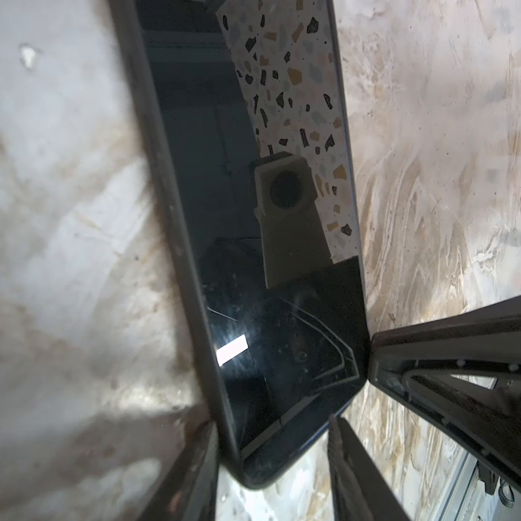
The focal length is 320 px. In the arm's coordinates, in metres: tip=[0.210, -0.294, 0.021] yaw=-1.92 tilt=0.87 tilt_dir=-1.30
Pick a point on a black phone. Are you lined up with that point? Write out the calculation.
Black phone: pixel (258, 315)
Spot straight below the gripper: (249, 431)
Gap right in the image ≈ 0.004 m
Gap up in the image ≈ 0.033 m
Image right, in the arm's axes = (cos(yaw), sin(yaw)) = (cos(-1.92), sin(-1.92)) = (-0.342, -0.940)
Image up, in the arm's axes = (-sin(yaw), cos(yaw)) = (0.940, -0.342)
Move = gap right × image right + gap up × image up = 0.004 × (-0.342, -0.940) + 0.033 × (0.940, -0.342) = (0.030, -0.015) m
Goal = tip + move = (0.210, -0.294) + (0.030, -0.015) = (0.240, -0.309) m
Distance to move = √(0.030² + (-0.015)²) = 0.034 m
Lined up (within 0.02 m)? 0.034 ≥ 0.02, so no
